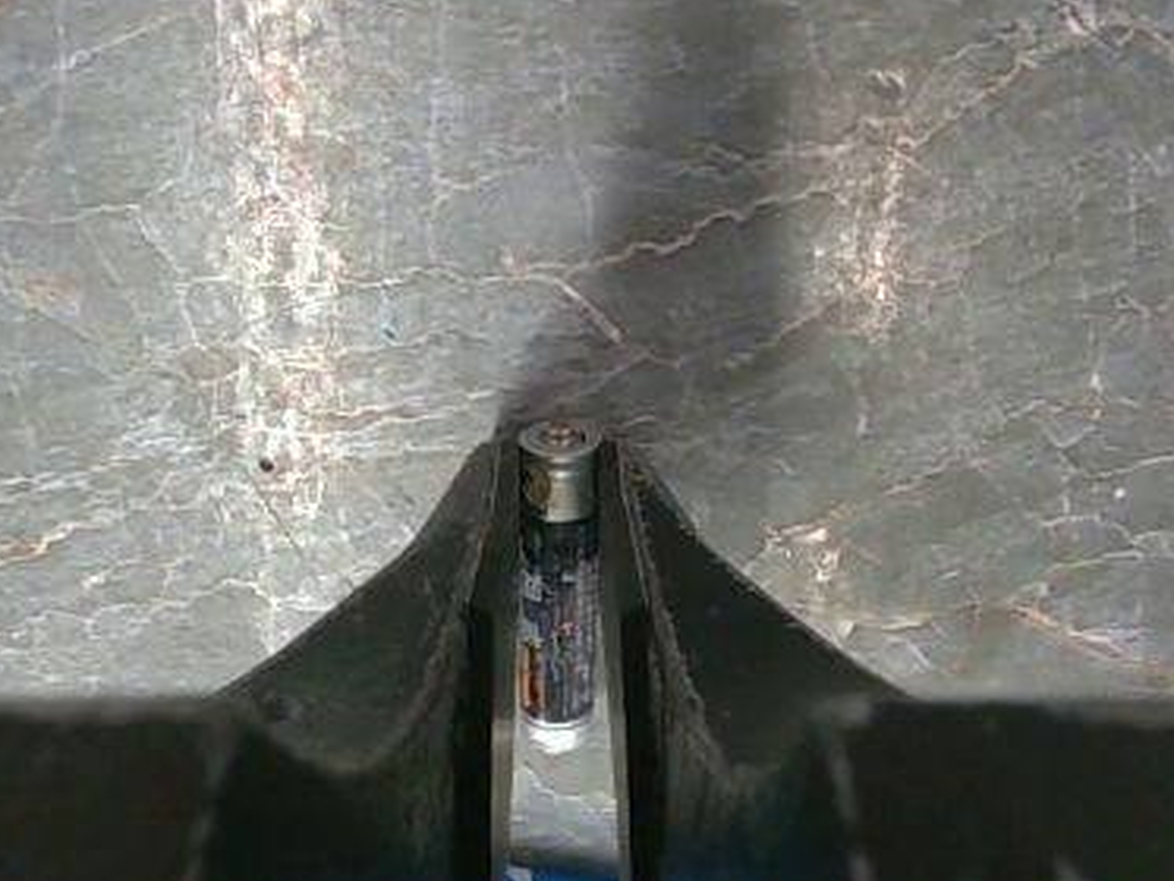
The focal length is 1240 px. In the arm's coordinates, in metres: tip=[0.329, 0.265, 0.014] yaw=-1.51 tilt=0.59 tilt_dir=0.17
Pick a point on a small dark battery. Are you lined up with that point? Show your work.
Small dark battery: pixel (561, 501)
Spot straight below the gripper: (555, 473)
Gap right in the picture ~ 0.001 m
Gap up in the picture ~ -0.003 m
Picture right, in the arm's axes = (cos(yaw), sin(yaw)) = (cos(-1.51), sin(-1.51)) = (0.061, -0.998)
Picture up, in the arm's axes = (-sin(yaw), cos(yaw)) = (0.998, 0.061)
Move = gap right * picture right + gap up * picture up = 0.001 * (0.061, -0.998) + (-0.003) * (0.998, 0.061) = (-0.003, -0.001) m
Goal = tip + move = (0.329, 0.265) + (-0.003, -0.001) = (0.326, 0.264) m
Length of the move = sqrt((-0.003)**2 + (-0.001)**2) = 0.003 m
Lined up (within 0.02 m)? 0.003 < 0.02, so yes
